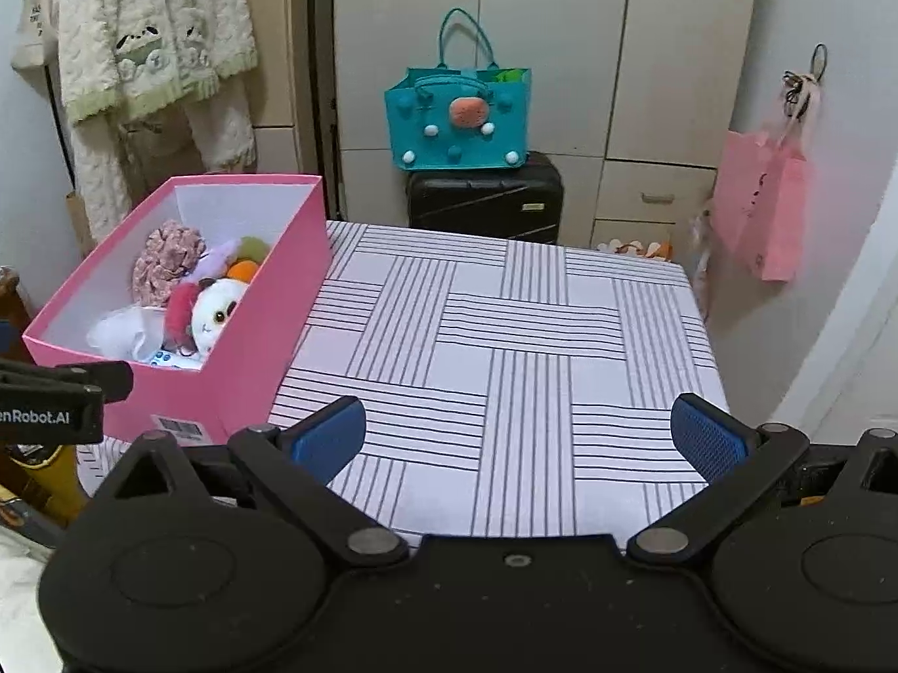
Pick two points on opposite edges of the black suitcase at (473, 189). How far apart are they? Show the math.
Actual size ≈ 35.1 cm
Edges: (408, 181), (563, 201)
Size in pixels = sqrt((563 - 408)^2 + (201 - 181)^2) = 156 px
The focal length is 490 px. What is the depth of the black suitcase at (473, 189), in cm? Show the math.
Depth = focal length * actual size / size in pixels = 490 * 35.1 / 156 = 110.2 cm
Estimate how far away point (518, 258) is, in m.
0.584
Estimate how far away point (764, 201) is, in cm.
92.7
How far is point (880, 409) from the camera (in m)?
0.902
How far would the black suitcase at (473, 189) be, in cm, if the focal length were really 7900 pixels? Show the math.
Depth = focal length * actual size / size in pixels = 7900 * 35.1 / 156 = 1777.5 cm
